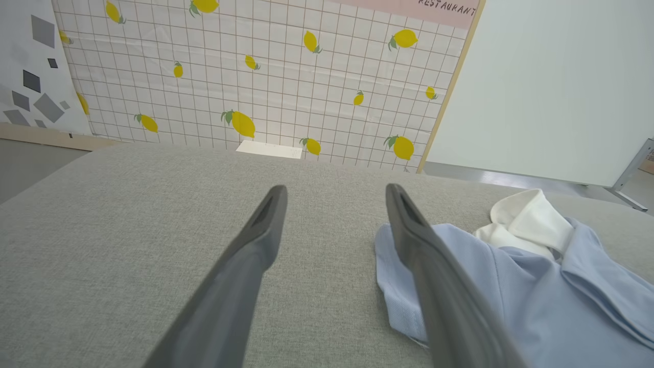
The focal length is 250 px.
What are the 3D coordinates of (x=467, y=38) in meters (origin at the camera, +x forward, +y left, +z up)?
(0.742, -0.432, 0.418)

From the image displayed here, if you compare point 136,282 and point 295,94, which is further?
point 295,94

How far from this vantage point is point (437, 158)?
45.80 inches

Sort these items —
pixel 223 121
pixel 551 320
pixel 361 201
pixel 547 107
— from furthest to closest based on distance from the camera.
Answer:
pixel 547 107 > pixel 223 121 > pixel 361 201 > pixel 551 320

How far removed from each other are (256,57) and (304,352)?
806 millimetres

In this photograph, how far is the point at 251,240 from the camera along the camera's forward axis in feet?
0.26

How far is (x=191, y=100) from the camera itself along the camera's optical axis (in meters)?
0.84

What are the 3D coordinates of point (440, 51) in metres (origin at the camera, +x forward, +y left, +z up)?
(0.761, -0.356, 0.384)

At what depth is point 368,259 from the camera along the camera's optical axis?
240 millimetres

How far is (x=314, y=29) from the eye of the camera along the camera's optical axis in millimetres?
733

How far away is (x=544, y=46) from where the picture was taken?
91.1cm

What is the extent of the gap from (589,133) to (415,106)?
952mm

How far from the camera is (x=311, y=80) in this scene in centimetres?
80.9

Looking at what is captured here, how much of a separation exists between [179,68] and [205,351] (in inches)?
37.07

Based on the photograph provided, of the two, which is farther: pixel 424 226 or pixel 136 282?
pixel 136 282

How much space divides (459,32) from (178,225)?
880 millimetres

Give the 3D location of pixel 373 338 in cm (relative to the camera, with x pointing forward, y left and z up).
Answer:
(18.0, -3.6, -12.0)

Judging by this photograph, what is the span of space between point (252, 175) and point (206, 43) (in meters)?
0.63

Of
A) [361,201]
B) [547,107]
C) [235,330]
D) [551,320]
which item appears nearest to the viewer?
[235,330]

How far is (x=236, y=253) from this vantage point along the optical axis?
0.243 feet

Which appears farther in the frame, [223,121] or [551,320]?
[223,121]

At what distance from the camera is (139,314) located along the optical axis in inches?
6.73

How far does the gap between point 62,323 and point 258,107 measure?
777 millimetres
